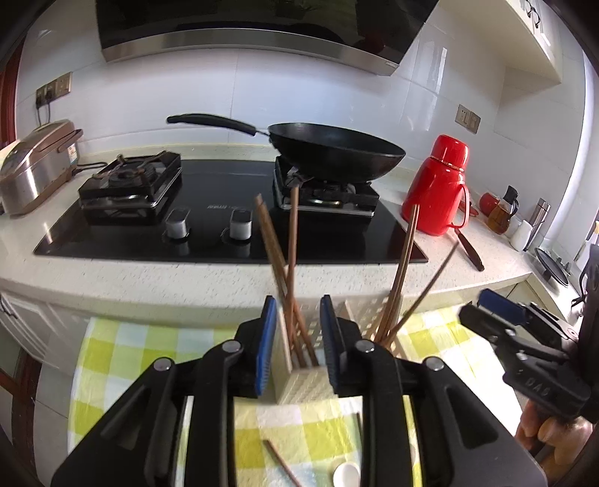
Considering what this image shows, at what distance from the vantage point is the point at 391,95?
2.146 feet

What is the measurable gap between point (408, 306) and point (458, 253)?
0.807 feet

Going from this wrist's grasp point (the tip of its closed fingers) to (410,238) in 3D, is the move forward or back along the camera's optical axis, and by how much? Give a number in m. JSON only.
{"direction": "forward", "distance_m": 0.111}

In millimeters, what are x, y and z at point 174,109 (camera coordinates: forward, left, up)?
(572, 401, 441)

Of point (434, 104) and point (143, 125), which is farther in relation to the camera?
point (434, 104)

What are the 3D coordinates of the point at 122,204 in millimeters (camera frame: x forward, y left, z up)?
(367, 358, 86)

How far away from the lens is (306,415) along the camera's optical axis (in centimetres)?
24.8

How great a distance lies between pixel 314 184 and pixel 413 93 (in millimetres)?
638

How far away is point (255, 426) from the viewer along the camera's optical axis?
8.86 inches

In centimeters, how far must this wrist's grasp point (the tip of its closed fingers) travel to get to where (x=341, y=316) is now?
12.9

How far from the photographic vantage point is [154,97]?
20.61 inches

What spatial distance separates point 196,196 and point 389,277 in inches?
15.95

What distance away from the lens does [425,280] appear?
1.183 ft

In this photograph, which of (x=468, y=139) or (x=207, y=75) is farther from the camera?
(x=468, y=139)

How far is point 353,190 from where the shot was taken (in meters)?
0.460

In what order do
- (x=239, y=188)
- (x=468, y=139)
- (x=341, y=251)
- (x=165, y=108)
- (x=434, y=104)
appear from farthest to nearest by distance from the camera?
1. (x=468, y=139)
2. (x=434, y=104)
3. (x=165, y=108)
4. (x=239, y=188)
5. (x=341, y=251)

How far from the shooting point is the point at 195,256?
12.33 inches

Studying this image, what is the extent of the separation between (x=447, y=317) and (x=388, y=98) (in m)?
0.731

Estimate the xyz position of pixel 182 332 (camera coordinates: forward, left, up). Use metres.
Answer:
(0.311, 0.181, -0.135)

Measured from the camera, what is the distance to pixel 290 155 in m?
0.412

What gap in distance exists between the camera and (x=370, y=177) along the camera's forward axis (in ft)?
1.367

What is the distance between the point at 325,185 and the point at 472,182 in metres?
1.025

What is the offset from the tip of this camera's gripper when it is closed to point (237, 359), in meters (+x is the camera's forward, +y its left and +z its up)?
(-0.054, 0.022, -0.007)

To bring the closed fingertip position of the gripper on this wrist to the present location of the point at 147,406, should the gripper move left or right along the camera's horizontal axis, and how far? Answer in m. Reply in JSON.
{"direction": "left", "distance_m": 0.047}

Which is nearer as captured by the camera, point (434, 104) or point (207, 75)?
point (207, 75)

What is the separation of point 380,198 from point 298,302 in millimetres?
490

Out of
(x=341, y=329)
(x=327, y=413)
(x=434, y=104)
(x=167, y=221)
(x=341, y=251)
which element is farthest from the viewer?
(x=434, y=104)
